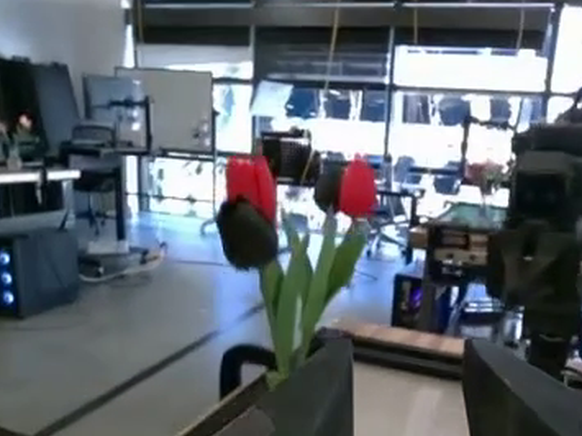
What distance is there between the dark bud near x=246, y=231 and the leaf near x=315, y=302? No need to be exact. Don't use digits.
Fourteen centimetres.
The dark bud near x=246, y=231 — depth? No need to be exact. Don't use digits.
Thirty centimetres.
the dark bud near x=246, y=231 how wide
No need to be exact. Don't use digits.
Three centimetres.
